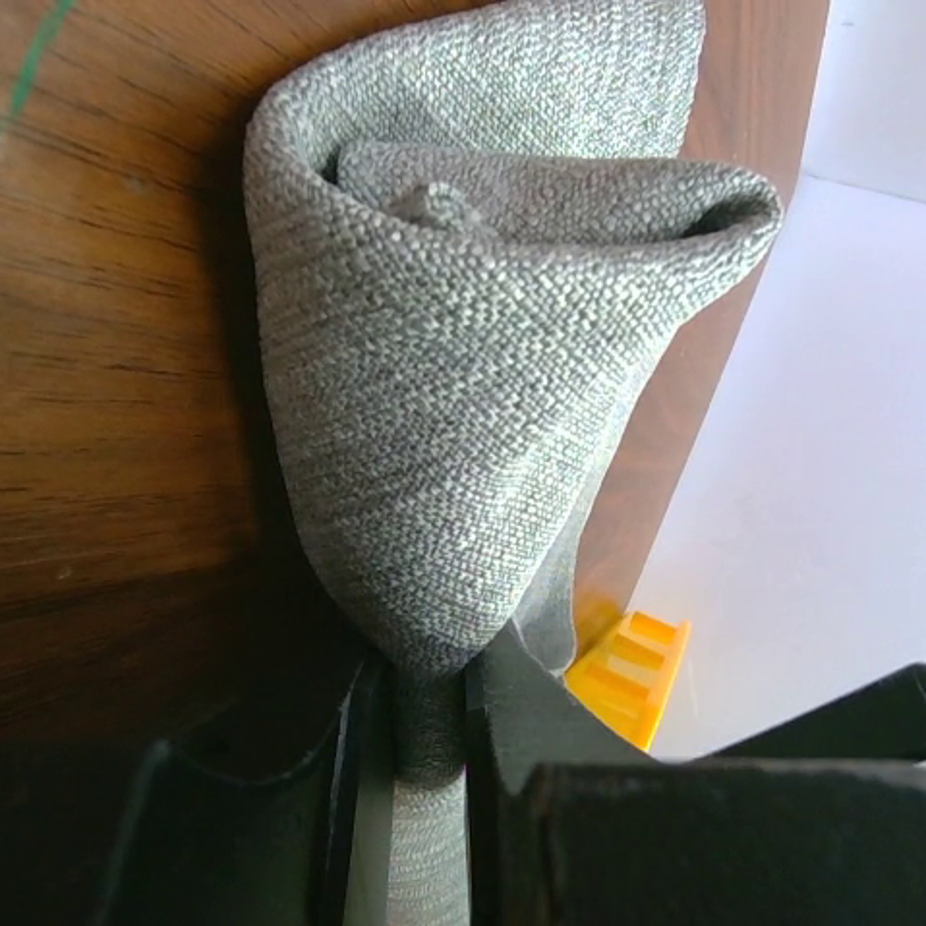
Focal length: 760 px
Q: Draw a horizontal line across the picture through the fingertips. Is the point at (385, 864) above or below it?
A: below
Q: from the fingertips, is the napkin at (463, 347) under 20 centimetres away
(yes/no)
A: yes
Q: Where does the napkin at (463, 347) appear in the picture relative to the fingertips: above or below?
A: above
